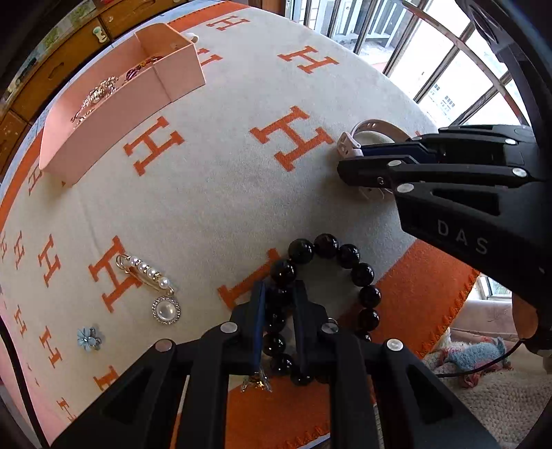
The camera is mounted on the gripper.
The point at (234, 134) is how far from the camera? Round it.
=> 14 centimeters
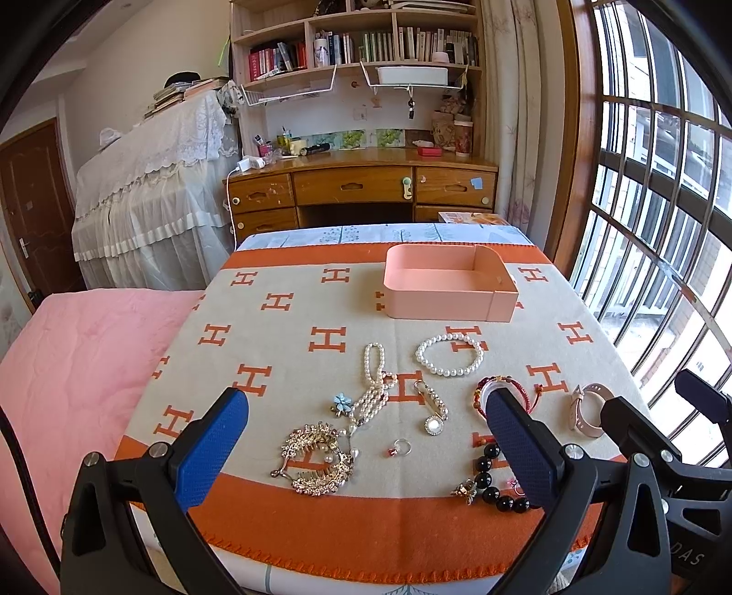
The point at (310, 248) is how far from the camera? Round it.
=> 55 centimeters
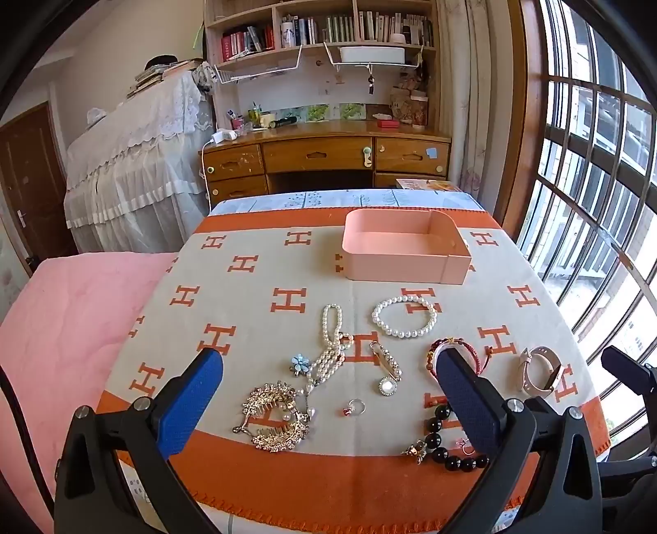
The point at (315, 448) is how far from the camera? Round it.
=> 19 centimeters
